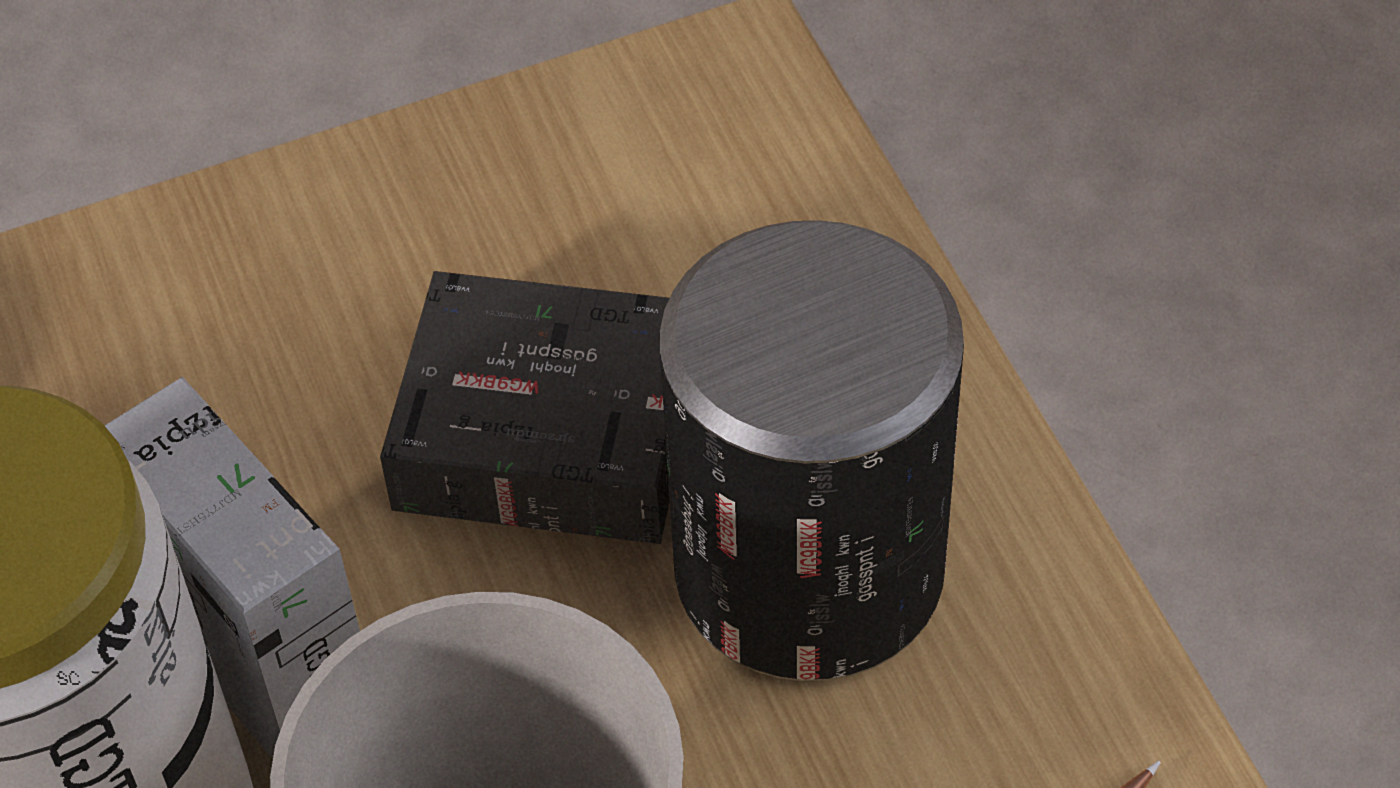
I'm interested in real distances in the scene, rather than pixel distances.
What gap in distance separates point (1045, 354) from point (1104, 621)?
109.1 cm

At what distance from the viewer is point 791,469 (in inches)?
25.08

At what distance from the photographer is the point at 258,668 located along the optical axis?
2.154ft

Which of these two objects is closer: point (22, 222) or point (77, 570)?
point (77, 570)

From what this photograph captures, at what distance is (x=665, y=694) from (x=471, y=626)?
0.052 meters

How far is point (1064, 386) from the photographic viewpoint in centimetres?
179.3

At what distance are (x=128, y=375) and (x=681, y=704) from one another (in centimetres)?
19.8

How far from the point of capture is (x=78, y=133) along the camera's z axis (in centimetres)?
195.3

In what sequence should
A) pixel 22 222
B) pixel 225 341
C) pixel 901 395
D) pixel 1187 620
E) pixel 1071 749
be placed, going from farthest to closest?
pixel 22 222
pixel 1187 620
pixel 225 341
pixel 1071 749
pixel 901 395

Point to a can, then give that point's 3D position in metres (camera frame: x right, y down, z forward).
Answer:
(810, 445), at (0.026, 0.012, 0.633)

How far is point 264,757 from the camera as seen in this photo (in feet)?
2.333

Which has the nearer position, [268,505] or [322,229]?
[268,505]

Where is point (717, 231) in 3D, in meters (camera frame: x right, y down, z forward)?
(0.005, -0.049, 0.814)

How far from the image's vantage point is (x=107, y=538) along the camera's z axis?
0.576m

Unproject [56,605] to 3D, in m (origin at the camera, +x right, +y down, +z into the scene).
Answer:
(-0.135, 0.044, 0.566)

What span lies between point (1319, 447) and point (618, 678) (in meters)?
1.217

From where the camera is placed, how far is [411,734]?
64.3 centimetres

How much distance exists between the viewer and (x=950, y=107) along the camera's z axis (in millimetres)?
1944
